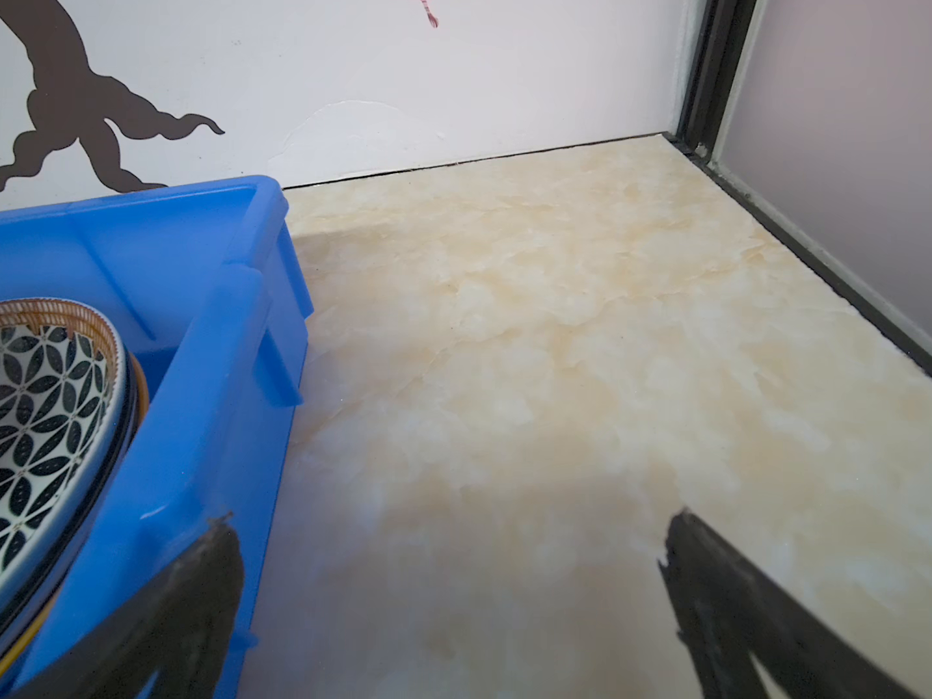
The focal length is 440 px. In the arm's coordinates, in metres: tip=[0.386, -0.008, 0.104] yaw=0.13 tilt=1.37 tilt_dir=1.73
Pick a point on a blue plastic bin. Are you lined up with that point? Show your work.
Blue plastic bin: at (182, 258)
Spot straight below the gripper: (477, 671)
Gap right in the picture ≈ -0.148 m
Gap up in the picture ≈ 0.156 m
Picture right, in the arm's axes = (cos(yaw), sin(yaw)) = (cos(0.13), sin(0.13)) = (0.992, 0.130)
Picture up, in the arm's axes = (-sin(yaw), cos(yaw)) = (-0.130, 0.992)
Move = gap right * picture right + gap up * picture up = -0.148 * (0.992, 0.130) + 0.156 * (-0.130, 0.992) = (-0.167, 0.136) m
Goal = tip + move = (0.386, -0.008) + (-0.167, 0.136) = (0.219, 0.128) m
Distance to move = sqrt((-0.167)^2 + 0.136^2) = 0.215 m
Lined up (within 0.02 m)? 0.215 >= 0.02, so no
